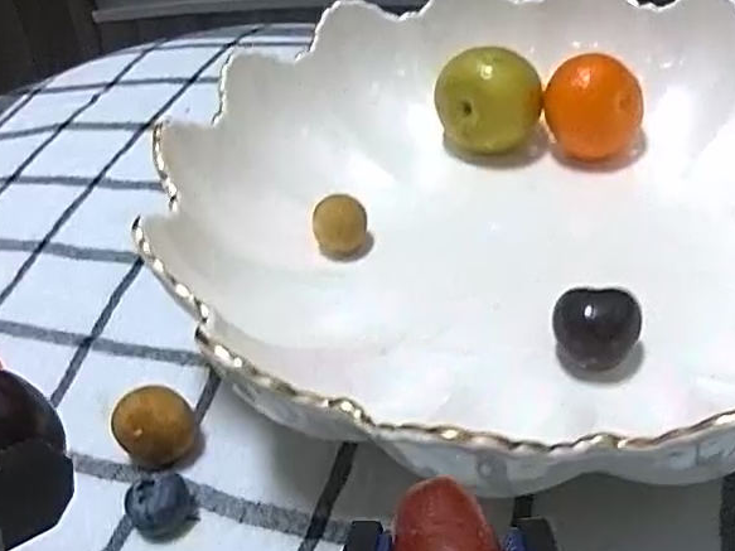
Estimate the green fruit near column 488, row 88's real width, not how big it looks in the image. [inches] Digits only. 1.8
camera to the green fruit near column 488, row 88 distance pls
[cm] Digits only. 31.5
